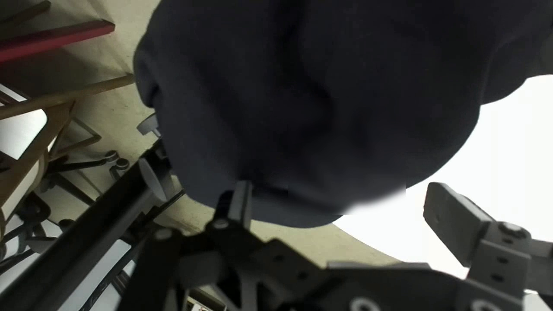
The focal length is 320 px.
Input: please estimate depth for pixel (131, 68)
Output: 1460 mm
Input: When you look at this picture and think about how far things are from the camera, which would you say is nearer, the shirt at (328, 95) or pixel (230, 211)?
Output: Pixel (230, 211)
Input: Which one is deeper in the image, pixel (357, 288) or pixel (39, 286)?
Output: Pixel (39, 286)
